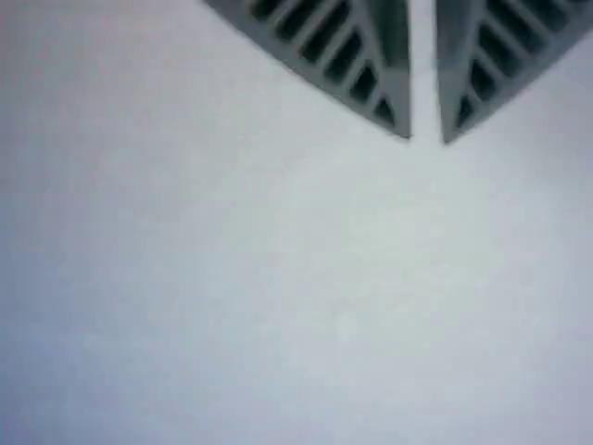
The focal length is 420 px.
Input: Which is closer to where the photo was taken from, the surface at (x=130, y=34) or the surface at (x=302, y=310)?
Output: The surface at (x=302, y=310).
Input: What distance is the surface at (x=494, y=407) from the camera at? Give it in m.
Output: 0.166 m.
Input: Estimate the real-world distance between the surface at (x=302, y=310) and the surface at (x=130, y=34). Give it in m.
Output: 0.154 m.
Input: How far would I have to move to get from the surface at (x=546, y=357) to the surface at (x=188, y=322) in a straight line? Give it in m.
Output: 0.148 m.
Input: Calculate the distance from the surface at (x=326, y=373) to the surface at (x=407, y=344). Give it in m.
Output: 0.035 m.
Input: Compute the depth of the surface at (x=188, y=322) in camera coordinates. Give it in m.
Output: 0.160 m.
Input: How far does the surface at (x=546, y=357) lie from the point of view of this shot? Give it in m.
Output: 0.177 m.
